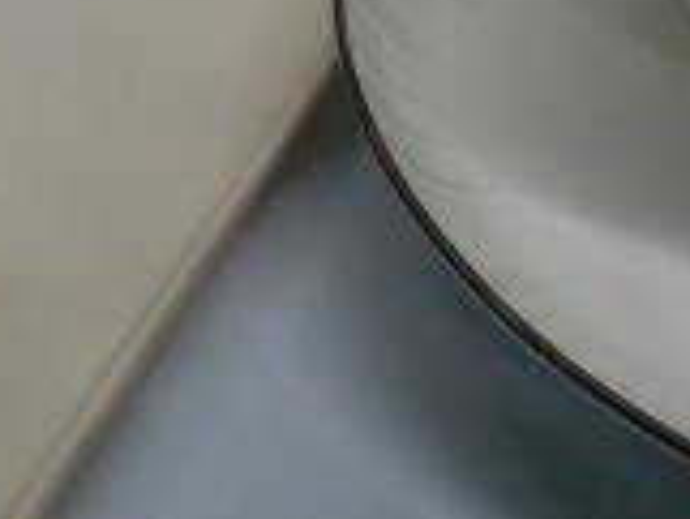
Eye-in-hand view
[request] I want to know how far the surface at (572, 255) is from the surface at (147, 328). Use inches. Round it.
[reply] 3 in
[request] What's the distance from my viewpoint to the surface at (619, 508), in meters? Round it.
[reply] 0.14 m
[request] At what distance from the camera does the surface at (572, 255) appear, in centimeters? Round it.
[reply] 16 cm
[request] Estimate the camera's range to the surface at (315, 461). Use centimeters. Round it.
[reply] 15 cm
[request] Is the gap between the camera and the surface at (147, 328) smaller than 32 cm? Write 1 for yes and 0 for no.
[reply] 1
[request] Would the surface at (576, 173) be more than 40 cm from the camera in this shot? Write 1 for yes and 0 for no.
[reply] 0
